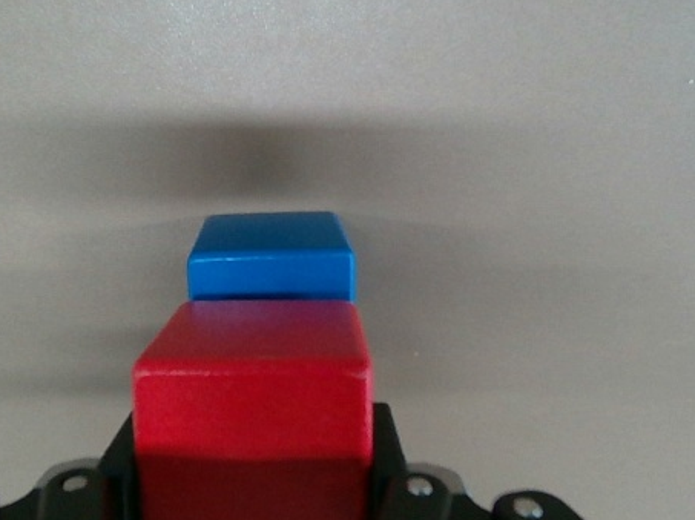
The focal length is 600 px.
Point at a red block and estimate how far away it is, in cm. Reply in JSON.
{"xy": [252, 390], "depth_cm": 12.7}
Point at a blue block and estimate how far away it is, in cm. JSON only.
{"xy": [266, 253], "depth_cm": 17.6}
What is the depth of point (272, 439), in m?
0.128
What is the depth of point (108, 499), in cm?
11.5
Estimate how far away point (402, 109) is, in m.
0.212
